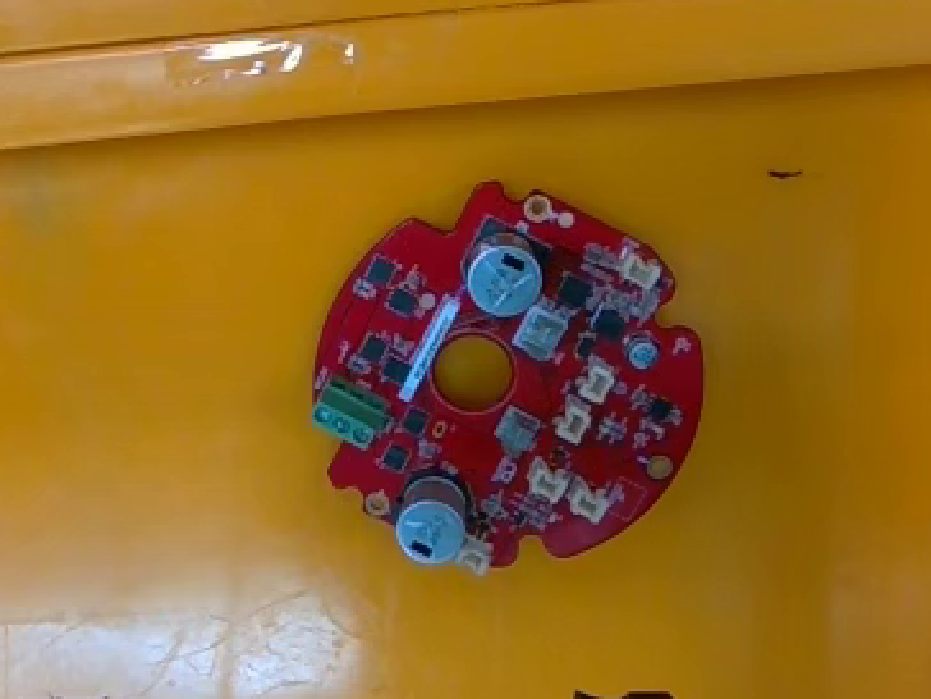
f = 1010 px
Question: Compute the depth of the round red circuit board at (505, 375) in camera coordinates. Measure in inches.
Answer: Approx. 9.7 inches.

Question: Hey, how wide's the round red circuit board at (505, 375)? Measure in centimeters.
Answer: Approx. 9.3 centimeters.

